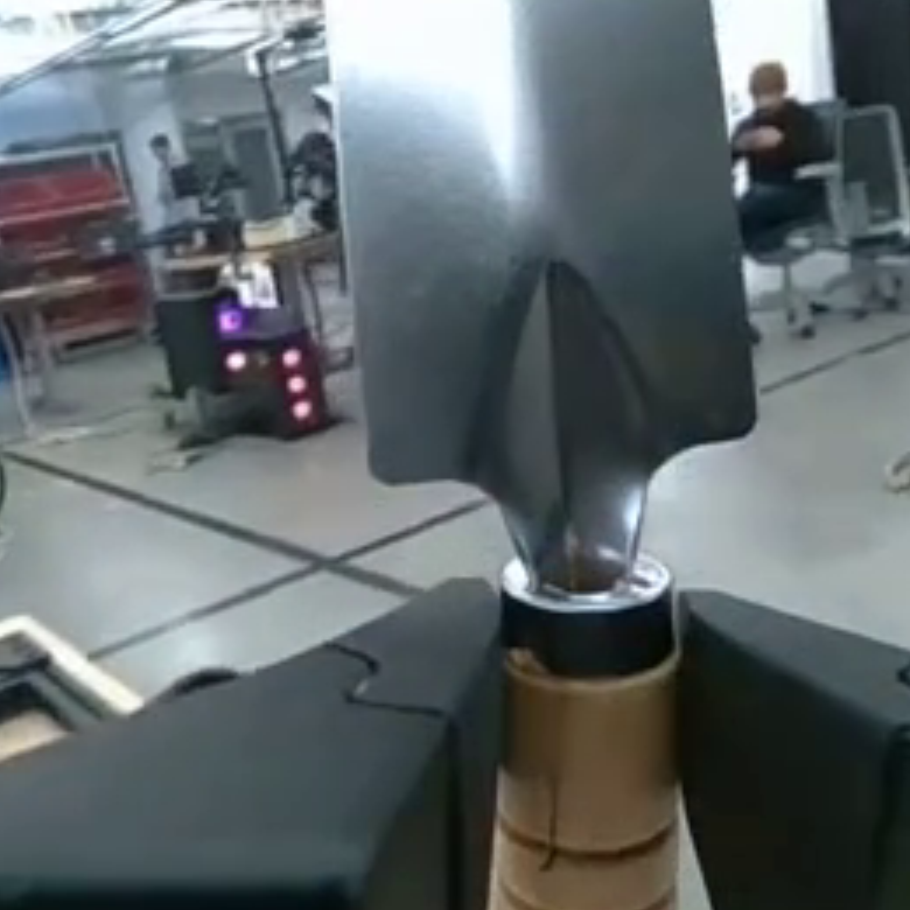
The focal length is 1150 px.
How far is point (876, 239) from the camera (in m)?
5.18
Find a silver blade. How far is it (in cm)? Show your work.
Location: (537, 211)
Edge pixels: (343, 214), (726, 173)
Size in pixels = sqrt((726 - 343)^2 + (214 - 173)^2) = 385 px
True size ≈ 3.3 cm
Distance from the camera = focal length * true size / size in pixels = 1150 * 3.3 / 385 = 9.9 cm
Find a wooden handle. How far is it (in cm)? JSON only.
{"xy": [586, 803], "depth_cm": 9.4}
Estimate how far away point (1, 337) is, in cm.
534.2
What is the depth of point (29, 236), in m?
5.34
